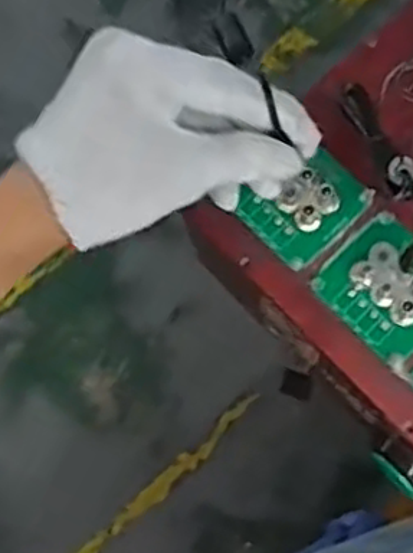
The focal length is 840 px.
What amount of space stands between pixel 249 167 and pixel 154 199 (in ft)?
0.168

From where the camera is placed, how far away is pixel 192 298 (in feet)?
4.032

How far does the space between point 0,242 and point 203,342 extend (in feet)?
2.708

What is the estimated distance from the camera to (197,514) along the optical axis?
114.5 centimetres

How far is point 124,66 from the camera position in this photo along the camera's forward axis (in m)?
0.379

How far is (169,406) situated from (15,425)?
21.1cm

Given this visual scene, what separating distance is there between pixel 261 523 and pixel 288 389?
0.187 metres

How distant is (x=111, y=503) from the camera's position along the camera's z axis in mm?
1170

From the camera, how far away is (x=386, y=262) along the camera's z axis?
455 millimetres

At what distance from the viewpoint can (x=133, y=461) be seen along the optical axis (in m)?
1.181

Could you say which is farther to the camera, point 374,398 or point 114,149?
point 374,398

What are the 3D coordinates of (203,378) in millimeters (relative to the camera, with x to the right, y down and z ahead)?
(-3, 145, 1214)

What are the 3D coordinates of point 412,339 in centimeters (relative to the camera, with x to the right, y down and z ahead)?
(11.0, 3.4, 44.4)

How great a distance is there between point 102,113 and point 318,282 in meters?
0.150

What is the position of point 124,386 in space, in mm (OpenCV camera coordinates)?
(-113, 155, 1203)

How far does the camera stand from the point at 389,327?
0.447m

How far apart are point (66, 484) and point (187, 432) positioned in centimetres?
17.6

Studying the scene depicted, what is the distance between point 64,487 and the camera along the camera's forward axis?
1177 mm

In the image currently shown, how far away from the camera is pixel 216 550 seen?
112.3 cm
